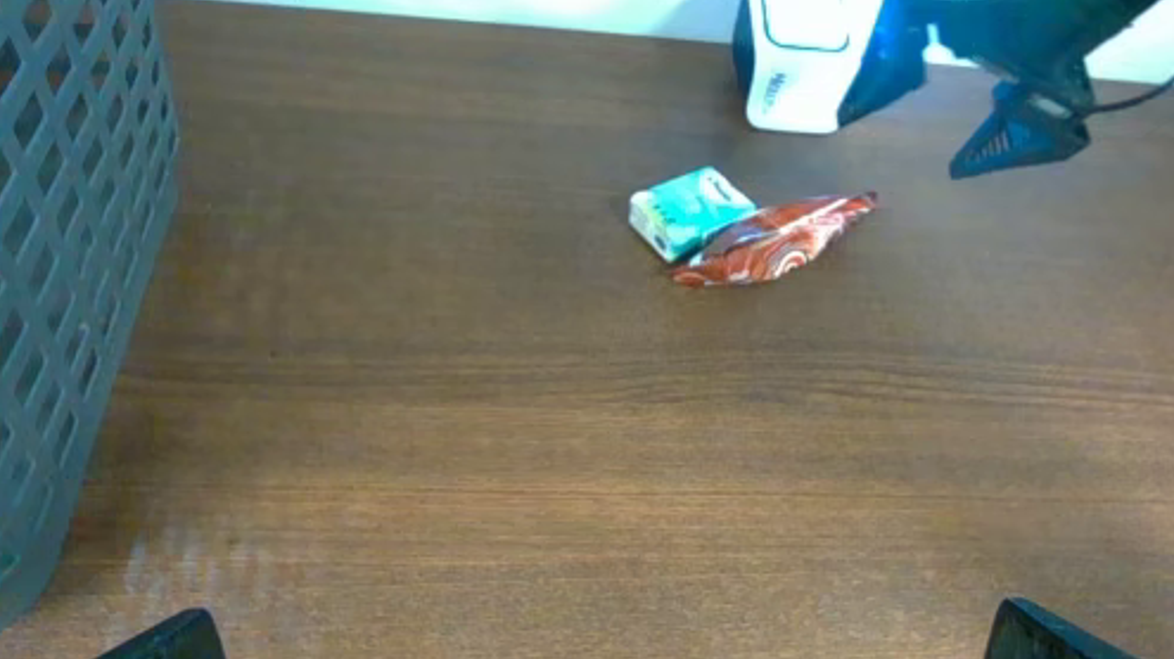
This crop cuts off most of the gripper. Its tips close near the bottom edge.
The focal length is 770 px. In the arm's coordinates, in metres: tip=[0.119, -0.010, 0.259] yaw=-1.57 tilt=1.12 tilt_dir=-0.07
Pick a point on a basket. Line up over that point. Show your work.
Basket: at (10, 91)
Spot straight below the gripper: below the image
Offset right in the image ≈ -0.209 m
Offset up in the image ≈ 0.219 m
Image right, in the arm's axes = (cos(yaw), sin(yaw)) = (cos(-1.57), sin(-1.57)) = (0.001, -1.000)
Image up, in the arm's axes = (-sin(yaw), cos(yaw)) = (1.000, 0.001)
Move = offset right × image right + offset up × image up = -0.209 × (0.001, -1.000) + 0.219 × (1.000, 0.001) = (0.219, 0.209) m
Goal = tip + move = (0.119, -0.010) + (0.219, 0.209) = (0.338, 0.199) m
Length of the move = √(0.219² + 0.209²) = 0.303 m
Lined up to begin with (within 0.02 m)? 0.303 ≥ 0.02, so no
